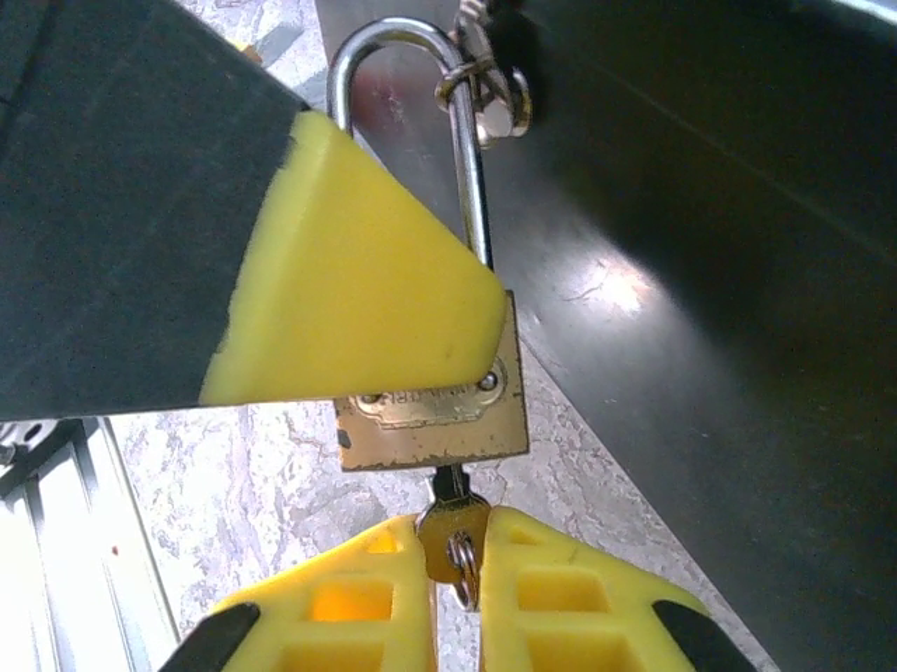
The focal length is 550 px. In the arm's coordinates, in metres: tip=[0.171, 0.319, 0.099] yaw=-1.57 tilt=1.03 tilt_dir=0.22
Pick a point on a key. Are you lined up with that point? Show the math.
Key: at (449, 539)
Spot straight below the gripper: (456, 543)
Gap right in the picture ≈ 0.002 m
Gap up in the picture ≈ 0.000 m
Picture right, in the arm's axes = (cos(yaw), sin(yaw)) = (cos(-1.57), sin(-1.57)) = (0.001, -1.000)
Picture up, in the arm's axes = (-sin(yaw), cos(yaw)) = (1.000, 0.001)
Move = gap right × picture right + gap up × picture up = 0.002 × (0.001, -1.000) + 0.000 × (1.000, 0.001) = (0.000, -0.002) m
New position = tip + move = (0.171, 0.319) + (0.000, -0.002) = (0.171, 0.317) m
Length of the move = √(0.000² + (-0.002)²) = 0.002 m
Lined up (within 0.02 m)? 0.002 < 0.02, so yes
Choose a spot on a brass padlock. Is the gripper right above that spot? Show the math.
Brass padlock: at (437, 427)
Spot straight below the gripper: (456, 543)
Gap right in the picture ≈ 0.005 m, after correcting for the viewing angle (in raw pixels, the point is left of the landing spot)
Gap up in the picture ≈ 0.014 m
Picture right, in the arm's axes = (cos(yaw), sin(yaw)) = (cos(-1.57), sin(-1.57)) = (0.001, -1.000)
Picture up, in the arm's axes = (-sin(yaw), cos(yaw)) = (1.000, 0.001)
Move = gap right × picture right + gap up × picture up = 0.005 × (0.001, -1.000) + 0.014 × (1.000, 0.001) = (0.014, -0.005) m
New position = tip + move = (0.171, 0.319) + (0.014, -0.005) = (0.185, 0.314) m
Length of the move = √(0.014² + (-0.005)²) = 0.015 m
Lined up (within 0.02 m)? 0.015 < 0.02, so yes
